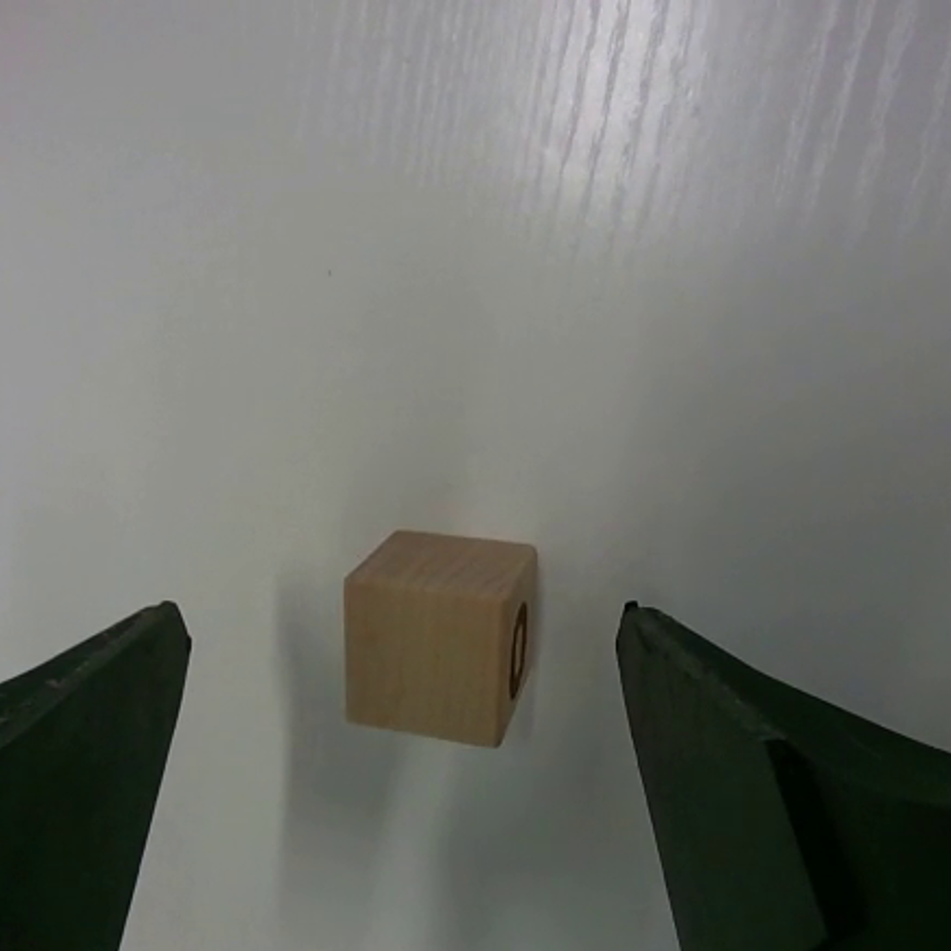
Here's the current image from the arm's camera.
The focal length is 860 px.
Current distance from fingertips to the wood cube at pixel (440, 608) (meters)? My estimate: 0.009 m.
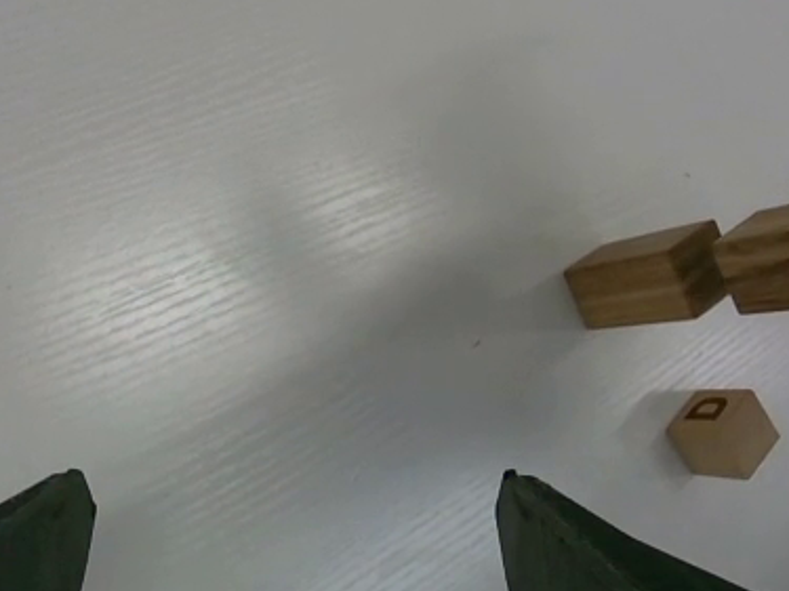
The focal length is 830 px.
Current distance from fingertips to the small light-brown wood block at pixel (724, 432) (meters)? My estimate: 0.281 m.
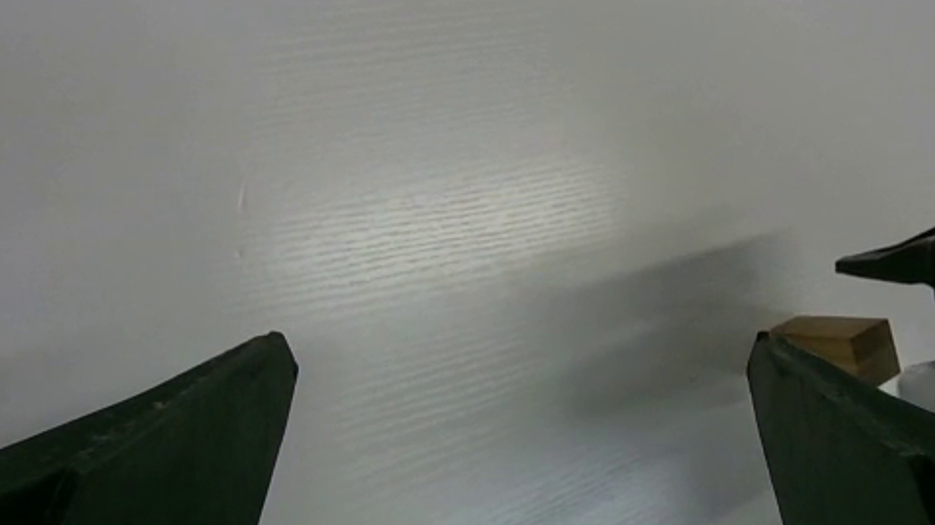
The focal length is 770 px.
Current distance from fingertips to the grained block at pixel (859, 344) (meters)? My estimate: 0.272 m.
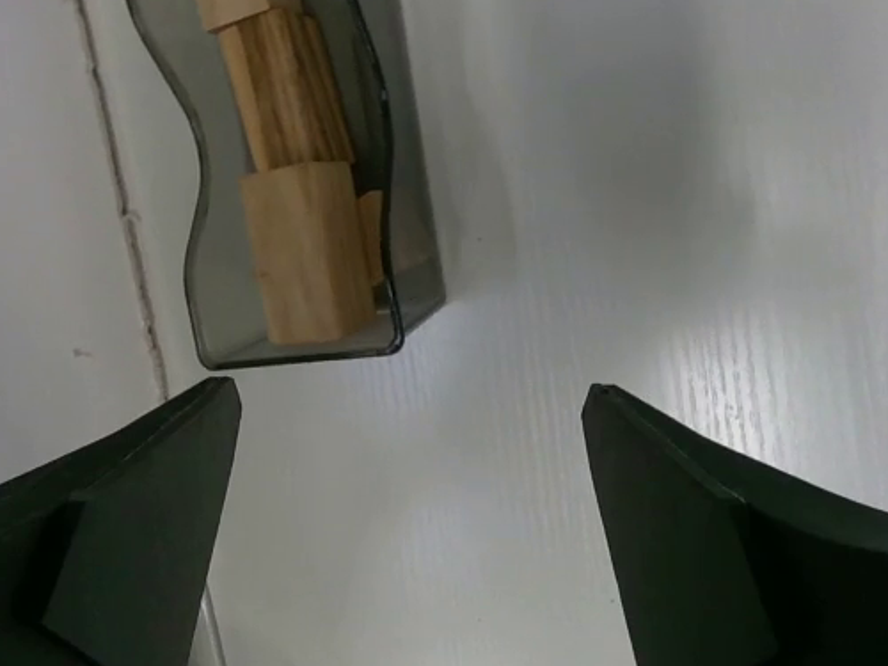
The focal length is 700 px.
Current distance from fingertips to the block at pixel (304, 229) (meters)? My estimate: 0.100 m.
